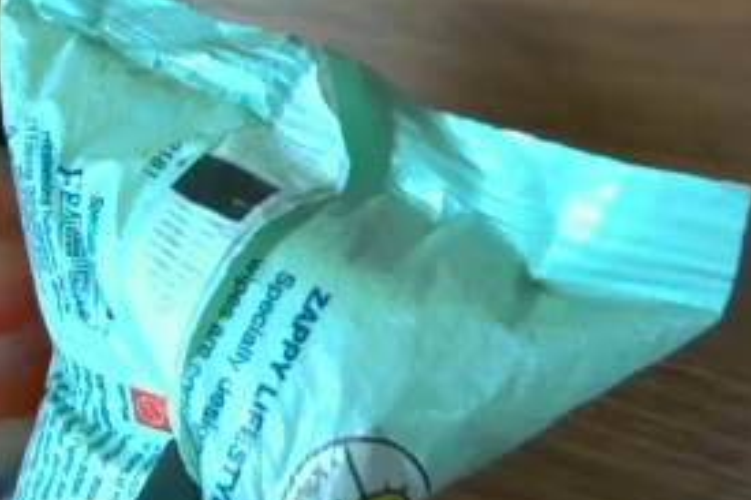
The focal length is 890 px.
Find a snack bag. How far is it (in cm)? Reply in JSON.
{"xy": [353, 277], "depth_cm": 7.2}
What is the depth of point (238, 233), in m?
0.078
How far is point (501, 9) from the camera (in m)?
0.139
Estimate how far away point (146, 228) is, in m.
0.084
